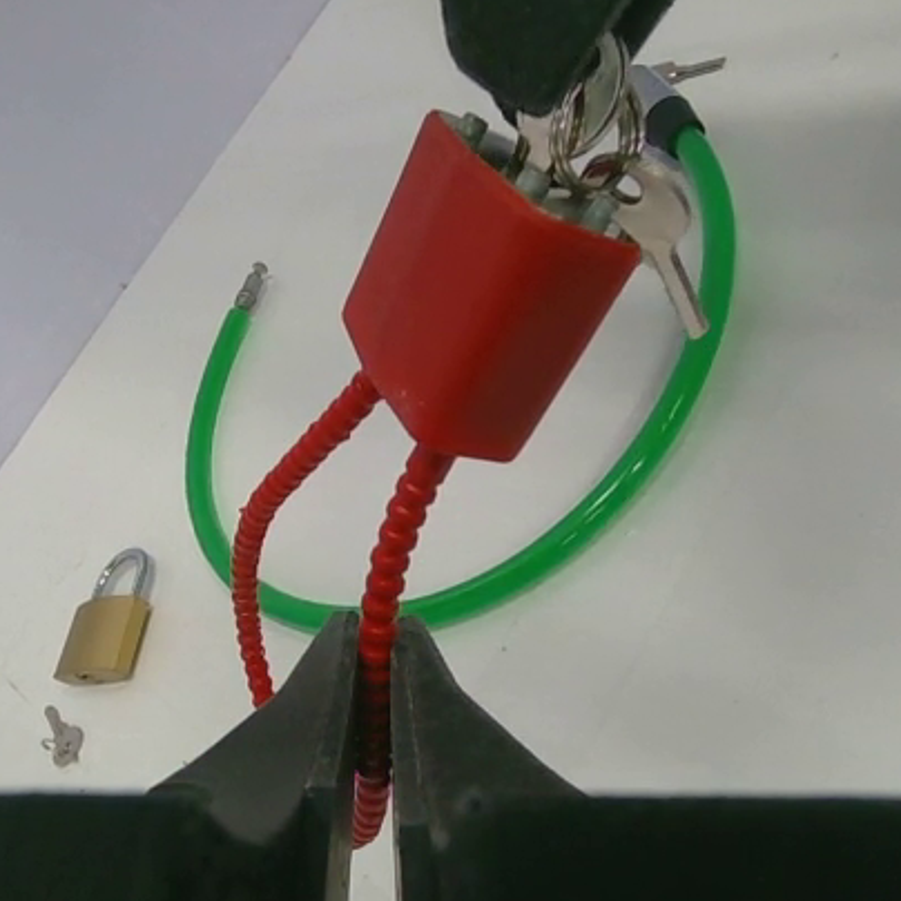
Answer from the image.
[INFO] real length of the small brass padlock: 0.073 metres
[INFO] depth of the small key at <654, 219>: 0.097 metres
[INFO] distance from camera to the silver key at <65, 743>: 0.414 metres
